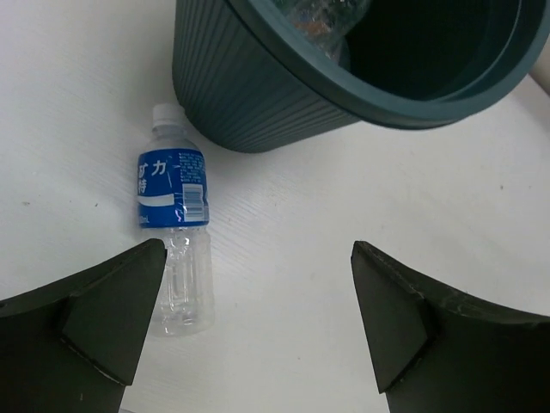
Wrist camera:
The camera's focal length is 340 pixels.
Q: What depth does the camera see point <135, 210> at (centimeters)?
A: 33.4 centimeters
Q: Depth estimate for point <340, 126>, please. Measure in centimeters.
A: 23.3 centimeters
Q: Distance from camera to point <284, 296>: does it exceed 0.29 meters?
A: yes
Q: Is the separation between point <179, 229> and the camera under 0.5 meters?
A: yes
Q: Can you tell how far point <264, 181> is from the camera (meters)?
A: 0.387 meters
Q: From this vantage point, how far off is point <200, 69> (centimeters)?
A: 24.1 centimeters
